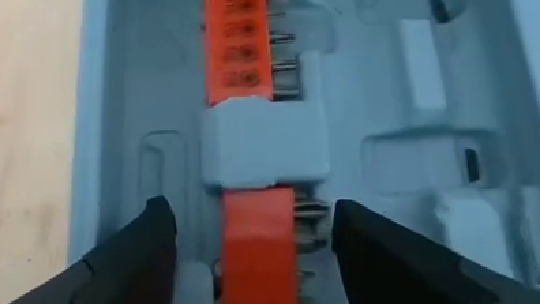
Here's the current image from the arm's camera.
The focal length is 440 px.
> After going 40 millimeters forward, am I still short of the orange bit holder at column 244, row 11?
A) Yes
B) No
B
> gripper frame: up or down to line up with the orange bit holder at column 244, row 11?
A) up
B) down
A
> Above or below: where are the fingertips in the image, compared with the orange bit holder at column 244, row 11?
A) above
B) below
B
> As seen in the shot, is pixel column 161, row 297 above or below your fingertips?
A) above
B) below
B
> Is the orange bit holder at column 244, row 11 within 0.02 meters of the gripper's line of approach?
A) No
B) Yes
A
